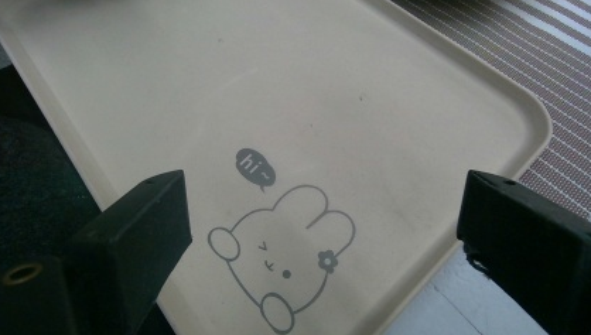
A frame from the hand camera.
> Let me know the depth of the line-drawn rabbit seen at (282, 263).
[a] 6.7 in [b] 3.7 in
[a] 6.7 in
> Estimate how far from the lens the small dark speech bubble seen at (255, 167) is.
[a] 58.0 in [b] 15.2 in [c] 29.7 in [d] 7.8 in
[d] 7.8 in
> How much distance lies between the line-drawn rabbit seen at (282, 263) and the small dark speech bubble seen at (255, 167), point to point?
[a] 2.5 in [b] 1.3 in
[a] 2.5 in
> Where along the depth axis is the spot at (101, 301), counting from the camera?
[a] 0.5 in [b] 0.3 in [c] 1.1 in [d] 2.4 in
[d] 2.4 in
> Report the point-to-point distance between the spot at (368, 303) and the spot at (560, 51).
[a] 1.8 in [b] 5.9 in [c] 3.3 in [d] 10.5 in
[d] 10.5 in
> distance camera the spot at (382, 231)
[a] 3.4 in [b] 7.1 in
[b] 7.1 in
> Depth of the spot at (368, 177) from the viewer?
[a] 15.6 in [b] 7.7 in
[b] 7.7 in
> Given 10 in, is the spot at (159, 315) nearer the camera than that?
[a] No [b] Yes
[b] Yes
